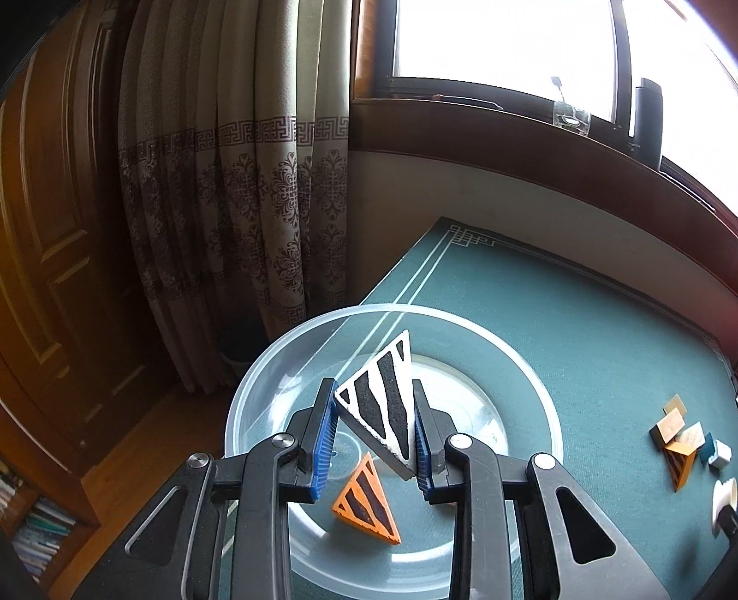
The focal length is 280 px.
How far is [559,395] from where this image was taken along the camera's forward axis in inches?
8.46

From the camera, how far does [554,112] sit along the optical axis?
329mm

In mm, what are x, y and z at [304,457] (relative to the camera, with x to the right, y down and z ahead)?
(-18, 40, 70)

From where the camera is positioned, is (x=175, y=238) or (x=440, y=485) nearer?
(x=440, y=485)

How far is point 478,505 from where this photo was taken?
0.162 feet

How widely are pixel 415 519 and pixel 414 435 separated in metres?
0.105

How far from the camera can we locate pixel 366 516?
12.0 cm

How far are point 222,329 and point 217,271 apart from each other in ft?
0.727

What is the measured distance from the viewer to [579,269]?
406mm

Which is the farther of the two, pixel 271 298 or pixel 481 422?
pixel 271 298

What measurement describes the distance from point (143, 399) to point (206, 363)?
36.4 centimetres

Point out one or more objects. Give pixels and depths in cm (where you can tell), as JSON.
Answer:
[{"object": "clear bowl", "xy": [530, 383]}, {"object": "white wedge", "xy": [384, 406], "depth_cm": 9.4}]

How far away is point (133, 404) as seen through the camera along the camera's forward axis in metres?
0.768

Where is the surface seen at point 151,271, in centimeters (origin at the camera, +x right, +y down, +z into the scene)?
(-61.0, -11.2, 61.8)

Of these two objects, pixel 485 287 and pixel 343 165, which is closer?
pixel 485 287

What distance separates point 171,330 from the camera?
739 millimetres

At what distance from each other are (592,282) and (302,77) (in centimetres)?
62.9

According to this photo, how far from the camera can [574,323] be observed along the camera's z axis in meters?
0.295
